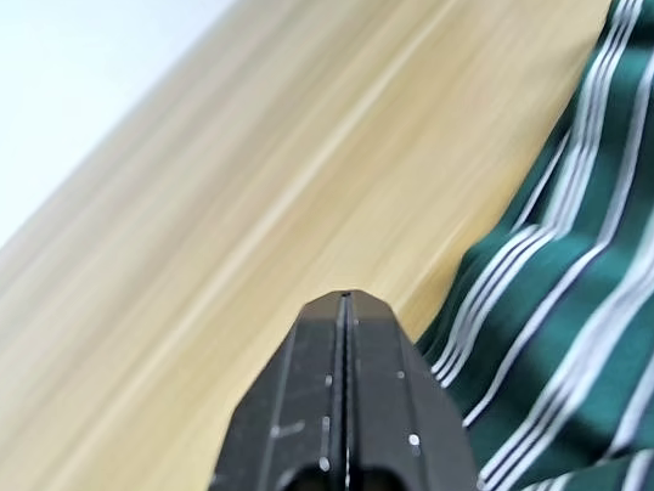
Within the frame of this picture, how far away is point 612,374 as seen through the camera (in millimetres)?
109

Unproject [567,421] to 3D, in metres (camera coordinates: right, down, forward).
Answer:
(0.073, 0.053, 0.107)

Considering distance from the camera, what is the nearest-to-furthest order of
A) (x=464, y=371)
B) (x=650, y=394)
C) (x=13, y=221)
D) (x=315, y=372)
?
(x=315, y=372)
(x=650, y=394)
(x=464, y=371)
(x=13, y=221)

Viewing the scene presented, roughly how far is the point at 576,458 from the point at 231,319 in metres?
0.172

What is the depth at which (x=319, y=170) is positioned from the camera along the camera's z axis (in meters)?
0.251

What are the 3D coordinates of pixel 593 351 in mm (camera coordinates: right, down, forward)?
(85, 34, 113)

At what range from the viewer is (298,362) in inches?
2.55

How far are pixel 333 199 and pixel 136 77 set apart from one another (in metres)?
0.465

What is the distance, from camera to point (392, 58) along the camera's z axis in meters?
0.281

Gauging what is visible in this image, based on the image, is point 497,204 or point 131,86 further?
point 131,86

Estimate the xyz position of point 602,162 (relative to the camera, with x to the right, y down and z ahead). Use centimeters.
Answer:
(11.4, -3.4, 15.0)

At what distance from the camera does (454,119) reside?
211mm

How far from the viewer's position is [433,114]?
222mm

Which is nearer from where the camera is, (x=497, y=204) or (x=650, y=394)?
(x=650, y=394)

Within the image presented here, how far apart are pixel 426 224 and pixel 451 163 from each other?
0.039m

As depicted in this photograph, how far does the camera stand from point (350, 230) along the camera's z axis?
206 mm

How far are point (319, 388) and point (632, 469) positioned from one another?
9.9cm

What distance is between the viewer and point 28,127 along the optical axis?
18.45 inches

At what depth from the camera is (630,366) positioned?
108 mm

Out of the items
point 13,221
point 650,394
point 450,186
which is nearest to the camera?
point 650,394

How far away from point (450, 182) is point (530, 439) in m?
0.120

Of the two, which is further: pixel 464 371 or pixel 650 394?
pixel 464 371
